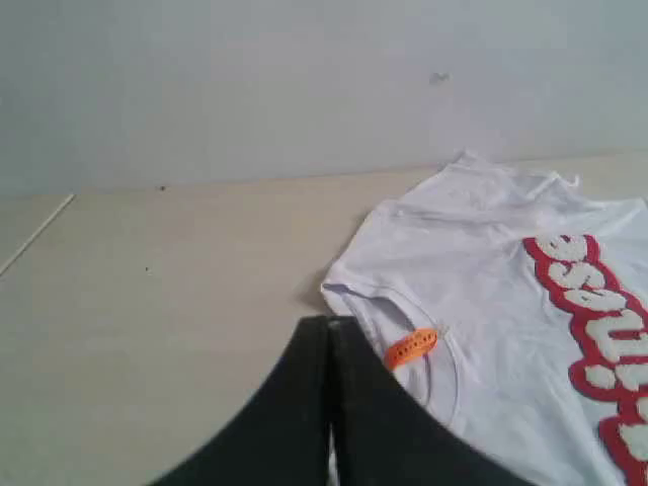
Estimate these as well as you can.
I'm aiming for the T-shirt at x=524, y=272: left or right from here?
Right

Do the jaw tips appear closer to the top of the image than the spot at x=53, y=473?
Yes

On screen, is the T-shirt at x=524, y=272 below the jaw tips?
No

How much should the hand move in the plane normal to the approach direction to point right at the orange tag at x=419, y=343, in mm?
71 mm to the right; 145 mm down

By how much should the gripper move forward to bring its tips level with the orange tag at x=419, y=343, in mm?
216 mm

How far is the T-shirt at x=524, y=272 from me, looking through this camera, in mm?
446 mm

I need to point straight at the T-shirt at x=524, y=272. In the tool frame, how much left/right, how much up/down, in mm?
178 mm to the right; 128 mm down

